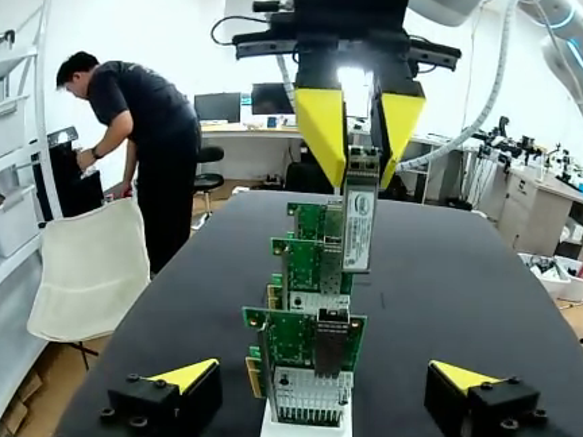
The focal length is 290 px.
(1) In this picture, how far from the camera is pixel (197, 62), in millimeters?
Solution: 2884
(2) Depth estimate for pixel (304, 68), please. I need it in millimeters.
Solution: 157
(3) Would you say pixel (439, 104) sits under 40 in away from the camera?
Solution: No
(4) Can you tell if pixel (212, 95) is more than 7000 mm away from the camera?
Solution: No
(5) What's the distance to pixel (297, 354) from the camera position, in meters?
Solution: 0.152
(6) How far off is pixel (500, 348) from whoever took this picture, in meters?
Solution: 0.264
